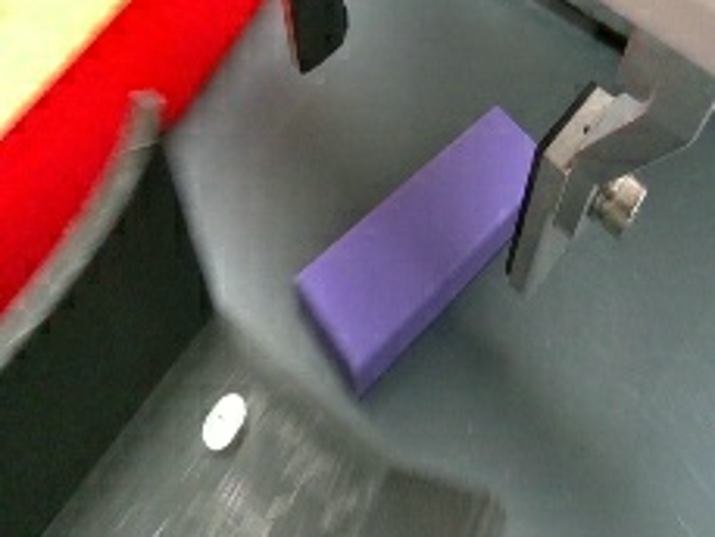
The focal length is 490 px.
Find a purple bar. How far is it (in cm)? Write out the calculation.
Pixel: (391, 273)
Endpoints: (328, 336), (527, 137)
Apparent size = sqrt((527 - 328)**2 + (336 - 137)**2) = 281 px
Physical size ~ 9.9 cm
Depth = focal length * physical size / apparent size = 490 * 9.9 / 281 = 17.3 cm
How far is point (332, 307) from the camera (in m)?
0.15
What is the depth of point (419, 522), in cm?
12.4
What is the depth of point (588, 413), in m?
0.17
